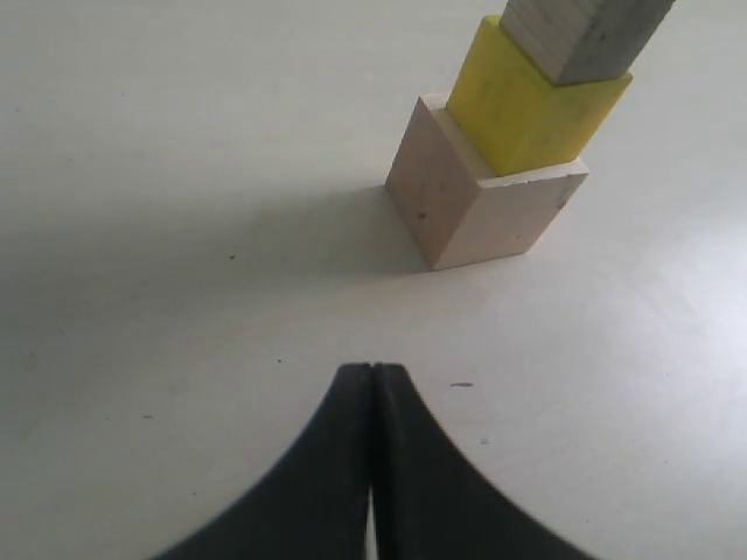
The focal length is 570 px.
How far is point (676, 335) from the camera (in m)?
0.391
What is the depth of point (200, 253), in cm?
33.2
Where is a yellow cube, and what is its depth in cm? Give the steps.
Pixel: (528, 123)
Edge pixels: (458, 78), (591, 136)
Span in the image = √((591 - 458)² + (136 - 78)²) = 145 px
Actual span ≈ 8.1 cm
Distance from the camera = focal length × actual span / span in the image = 570 × 8.1 / 145 = 31.8 cm
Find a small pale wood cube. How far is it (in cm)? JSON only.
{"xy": [465, 215], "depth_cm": 32.6}
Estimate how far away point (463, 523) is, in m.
0.065
